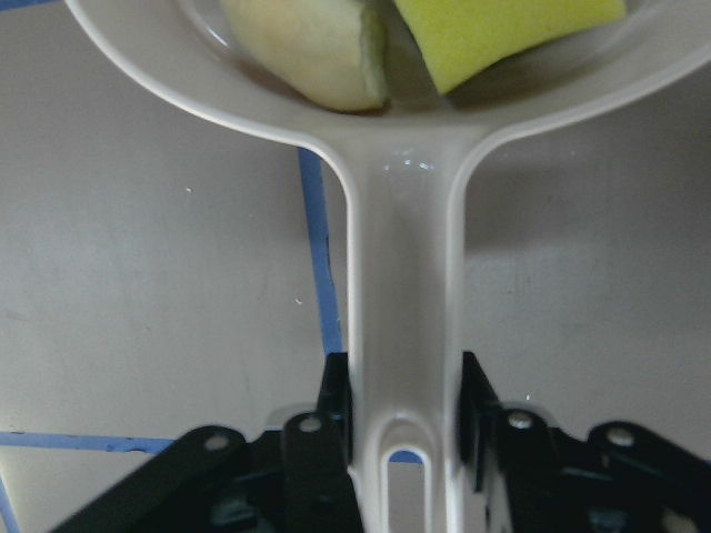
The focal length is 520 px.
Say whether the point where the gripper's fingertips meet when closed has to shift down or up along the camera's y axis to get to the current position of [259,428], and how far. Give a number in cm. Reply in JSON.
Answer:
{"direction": "down", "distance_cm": 5.1}

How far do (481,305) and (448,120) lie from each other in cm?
11.0

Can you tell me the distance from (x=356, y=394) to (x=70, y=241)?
0.682 ft

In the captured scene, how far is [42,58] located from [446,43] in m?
0.203

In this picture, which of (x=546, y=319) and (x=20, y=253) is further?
(x=20, y=253)

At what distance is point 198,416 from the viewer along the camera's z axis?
0.952ft

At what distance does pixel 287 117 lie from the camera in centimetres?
15.3

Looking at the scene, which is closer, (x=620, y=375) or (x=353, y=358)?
(x=353, y=358)

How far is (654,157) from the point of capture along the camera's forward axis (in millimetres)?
212

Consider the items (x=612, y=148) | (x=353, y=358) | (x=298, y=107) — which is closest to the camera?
(x=353, y=358)

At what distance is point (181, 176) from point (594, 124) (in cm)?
18.8

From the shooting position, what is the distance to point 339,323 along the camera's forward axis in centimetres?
25.8

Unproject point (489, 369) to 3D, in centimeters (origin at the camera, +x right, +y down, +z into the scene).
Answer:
(6.0, 5.1, 25.1)

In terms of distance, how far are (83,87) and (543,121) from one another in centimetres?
21.8

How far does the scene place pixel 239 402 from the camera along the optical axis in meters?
0.282

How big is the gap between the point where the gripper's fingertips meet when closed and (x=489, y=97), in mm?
100

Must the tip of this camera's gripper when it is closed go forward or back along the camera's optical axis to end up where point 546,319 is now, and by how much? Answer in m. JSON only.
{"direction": "forward", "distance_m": 0.080}

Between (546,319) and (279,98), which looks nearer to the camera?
(279,98)

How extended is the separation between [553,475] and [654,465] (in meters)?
0.024

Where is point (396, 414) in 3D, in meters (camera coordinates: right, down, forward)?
(0.009, 0.042, 0.146)

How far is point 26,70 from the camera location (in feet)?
0.817

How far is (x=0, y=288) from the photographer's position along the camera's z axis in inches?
11.45

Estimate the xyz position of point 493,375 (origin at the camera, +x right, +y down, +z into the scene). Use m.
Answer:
(0.062, 0.054, 0.251)

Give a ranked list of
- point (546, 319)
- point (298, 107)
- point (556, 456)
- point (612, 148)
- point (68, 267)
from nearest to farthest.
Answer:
point (556, 456) → point (298, 107) → point (612, 148) → point (546, 319) → point (68, 267)

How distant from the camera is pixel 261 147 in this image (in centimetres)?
24.1

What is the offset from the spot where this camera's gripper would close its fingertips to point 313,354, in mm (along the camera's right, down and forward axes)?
(-37, 8, 107)

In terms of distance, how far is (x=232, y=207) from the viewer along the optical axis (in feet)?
0.827
